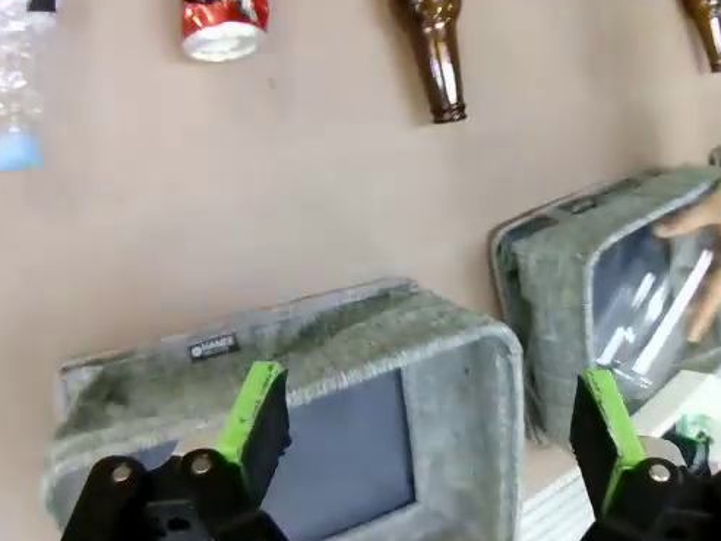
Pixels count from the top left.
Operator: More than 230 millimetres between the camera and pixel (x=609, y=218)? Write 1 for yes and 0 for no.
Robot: 1
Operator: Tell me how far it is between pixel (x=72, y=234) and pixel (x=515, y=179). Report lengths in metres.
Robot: Around 0.349 metres.
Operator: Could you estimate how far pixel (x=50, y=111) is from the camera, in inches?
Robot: It's roughly 11.4 inches from the lens.
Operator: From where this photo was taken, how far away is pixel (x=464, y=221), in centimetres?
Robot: Estimated at 42.2 centimetres.
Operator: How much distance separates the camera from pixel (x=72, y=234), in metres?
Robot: About 0.305 metres.
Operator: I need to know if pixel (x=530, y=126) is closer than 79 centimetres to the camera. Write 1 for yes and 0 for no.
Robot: 1
